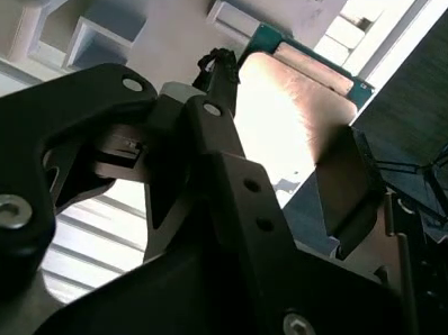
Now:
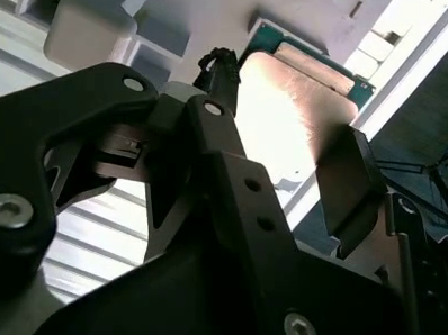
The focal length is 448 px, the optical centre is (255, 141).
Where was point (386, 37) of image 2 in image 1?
[357, 23]
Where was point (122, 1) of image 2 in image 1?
out of view
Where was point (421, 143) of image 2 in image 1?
[416, 143]
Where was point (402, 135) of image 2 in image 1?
[396, 135]
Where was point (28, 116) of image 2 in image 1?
on the gripper
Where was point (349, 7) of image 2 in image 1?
out of view
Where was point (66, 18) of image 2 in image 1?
out of view
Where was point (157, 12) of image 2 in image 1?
out of view
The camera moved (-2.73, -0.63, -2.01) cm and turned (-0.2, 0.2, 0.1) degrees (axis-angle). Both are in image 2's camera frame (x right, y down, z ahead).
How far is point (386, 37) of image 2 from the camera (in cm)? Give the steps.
Match in image 1: (357, 23)
Lens distortion: small
With the camera's turn undone = (357, 23) rotated by (0.2, -0.2, -0.1) degrees = (355, 21)
Parallax in x = 355 − 386 = -31 px
Pixels from centre = 355 − 255 = 100 px
Depth = (focal length × move right − pixels from centre × move ahead) / parallax = (448 × (-2.73) − 100 × (-2.01)) / (-31) = (-1223.04 − (-201)) / (-31) = -1022.04 / (-31) = 33.0 cm
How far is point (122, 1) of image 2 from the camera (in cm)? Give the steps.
Match in image 1: out of view, so can't triangulate
Estimated depth ≈ 18.8 cm
